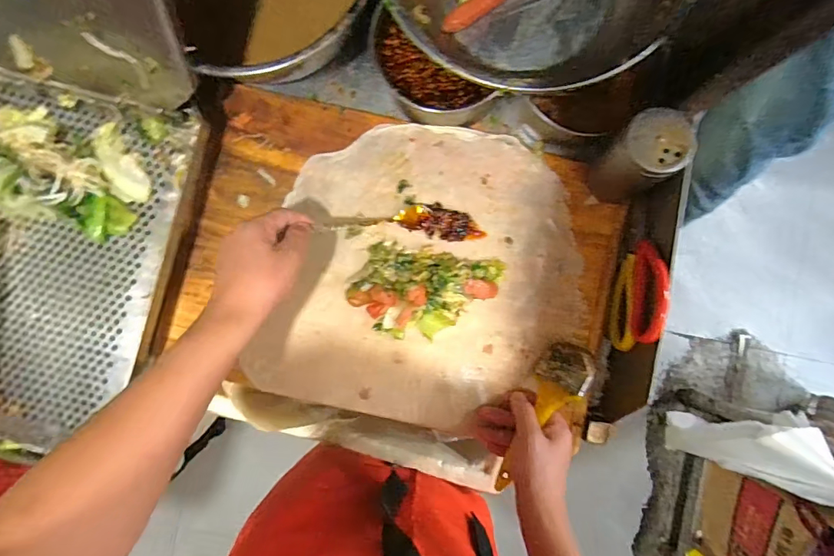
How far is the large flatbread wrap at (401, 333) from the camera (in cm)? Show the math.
Edges: (254, 336), (575, 336)
Physical span ≈ 35.7 cm
Span in the image = 575 − 254 = 321 px
Focal length ≈ 470 px
Depth = focal length × physical span ÷ span in the image = 470 × 35.7 ÷ 321 = 52.3 cm
